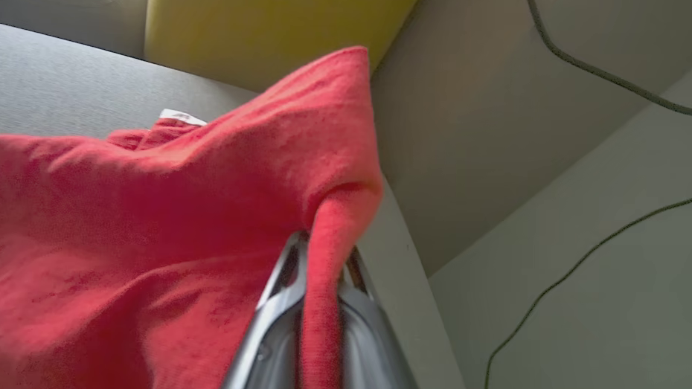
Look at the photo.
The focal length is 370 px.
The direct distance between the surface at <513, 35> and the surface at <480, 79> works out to 2.0 in.
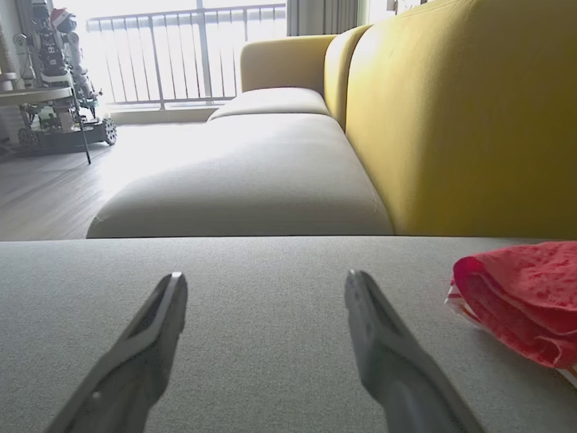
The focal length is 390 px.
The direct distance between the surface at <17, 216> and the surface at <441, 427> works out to 76.0 in.
